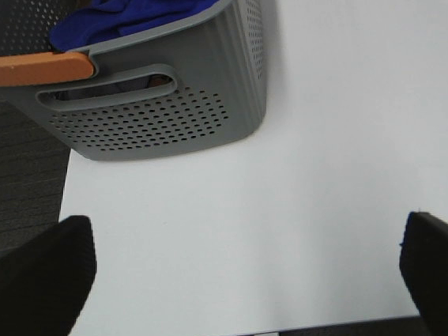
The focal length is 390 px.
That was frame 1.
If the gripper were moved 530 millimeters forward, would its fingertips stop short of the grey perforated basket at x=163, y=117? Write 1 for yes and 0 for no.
0
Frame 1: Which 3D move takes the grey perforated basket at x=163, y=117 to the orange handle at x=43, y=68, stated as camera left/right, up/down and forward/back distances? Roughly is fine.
left 69 millimeters; up 31 millimeters; back 83 millimeters
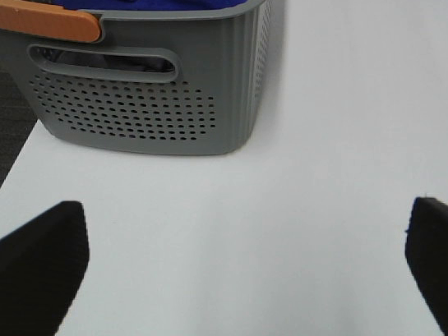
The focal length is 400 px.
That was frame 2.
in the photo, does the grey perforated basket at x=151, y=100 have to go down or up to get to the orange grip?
up
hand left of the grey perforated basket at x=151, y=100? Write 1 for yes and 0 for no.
0
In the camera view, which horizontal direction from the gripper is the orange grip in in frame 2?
left
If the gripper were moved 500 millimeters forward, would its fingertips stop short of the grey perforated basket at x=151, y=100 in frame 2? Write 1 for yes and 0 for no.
0
